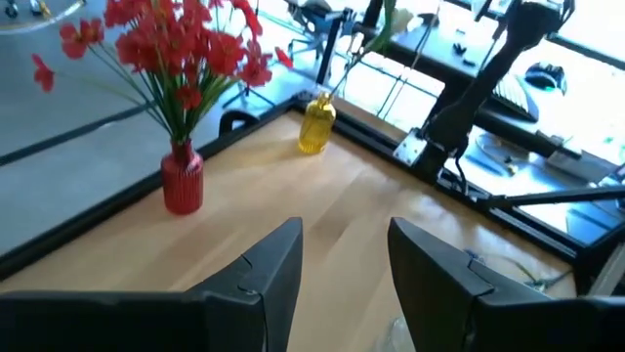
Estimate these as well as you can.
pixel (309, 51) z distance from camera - 321.0cm.
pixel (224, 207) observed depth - 53.4cm.
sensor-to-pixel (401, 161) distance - 73.3cm.
